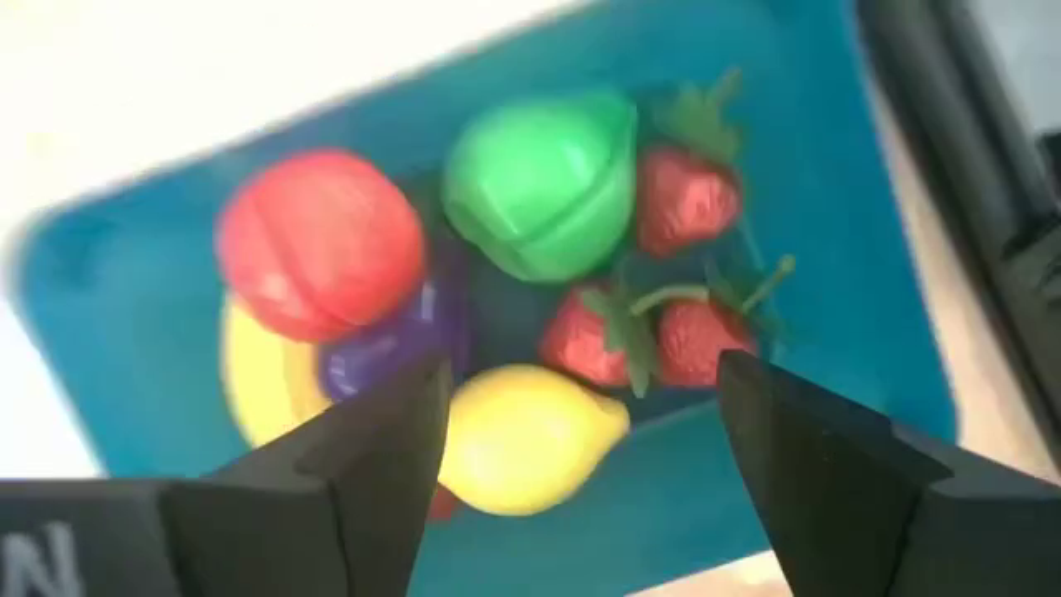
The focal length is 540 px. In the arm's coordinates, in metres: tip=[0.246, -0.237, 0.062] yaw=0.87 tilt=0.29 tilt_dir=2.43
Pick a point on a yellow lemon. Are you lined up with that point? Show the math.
Yellow lemon: at (523, 435)
Spot straight below the gripper: (564, 345)
Gap right in the image ≈ -0.012 m
Gap up in the image ≈ -0.021 m
Image right, in the arm's axes = (cos(yaw), sin(yaw)) = (cos(0.87), sin(0.87)) = (0.645, 0.764)
Image up, in the arm's axes = (-sin(yaw), cos(yaw)) = (-0.764, 0.645)
Move = gap right × image right + gap up × image up = -0.012 × (0.645, 0.764) + (-0.021) × (-0.764, 0.645) = (0.008, -0.023) m
Target = tip + move = (0.246, -0.237) + (0.008, -0.023) = (0.254, -0.260) m
Length of the move = √(0.008² + (-0.023)²) = 0.024 m
Lined up (within 0.02 m)? 0.024 ≥ 0.02, so no
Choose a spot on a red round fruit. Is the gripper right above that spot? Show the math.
Red round fruit: at (320, 246)
Spot straight below the gripper: (564, 345)
Gap right in the image ≈ -0.053 m
Gap up in the image ≈ 0.029 m
Image right, in the arm's axes = (cos(yaw), sin(yaw)) = (cos(0.87), sin(0.87)) = (0.645, 0.764)
Image up, in the arm's axes = (-sin(yaw), cos(yaw)) = (-0.764, 0.645)
Move = gap right × image right + gap up × image up = -0.053 × (0.645, 0.764) + 0.029 × (-0.764, 0.645) = (-0.056, -0.022) m
Target = tip + move = (0.246, -0.237) + (-0.056, -0.022) = (0.190, -0.259) m
Length of the move = √((-0.056)² + (-0.022)²) = 0.060 m
Lined up (within 0.02 m)? 0.060 ≥ 0.02, so no
